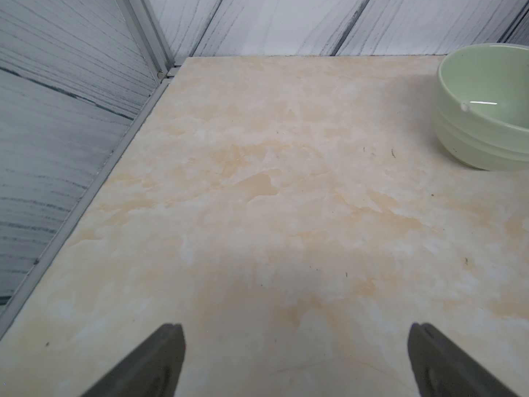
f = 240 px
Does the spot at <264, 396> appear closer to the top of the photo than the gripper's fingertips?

no

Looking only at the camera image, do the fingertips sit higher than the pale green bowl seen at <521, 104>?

no

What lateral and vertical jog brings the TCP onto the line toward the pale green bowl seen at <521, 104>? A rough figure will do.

right by 21 centimeters, up by 5 centimeters

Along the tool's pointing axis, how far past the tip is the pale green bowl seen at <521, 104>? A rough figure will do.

16 centimeters

